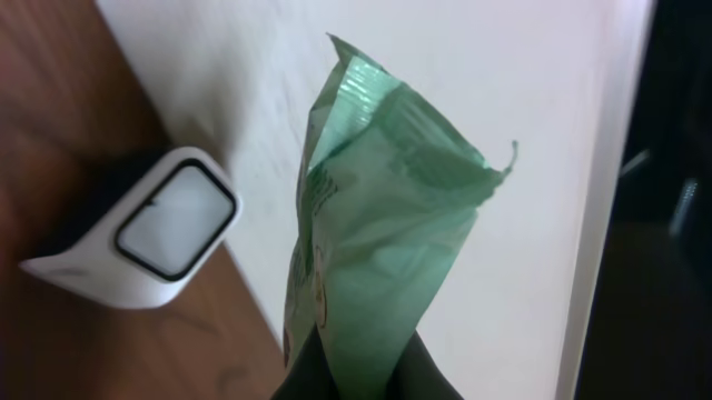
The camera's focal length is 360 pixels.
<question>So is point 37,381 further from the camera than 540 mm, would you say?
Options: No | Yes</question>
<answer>No</answer>
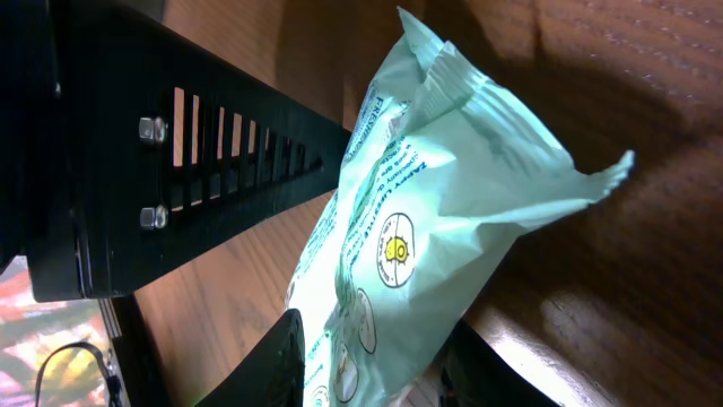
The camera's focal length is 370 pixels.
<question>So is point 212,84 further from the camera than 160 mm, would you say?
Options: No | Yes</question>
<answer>No</answer>
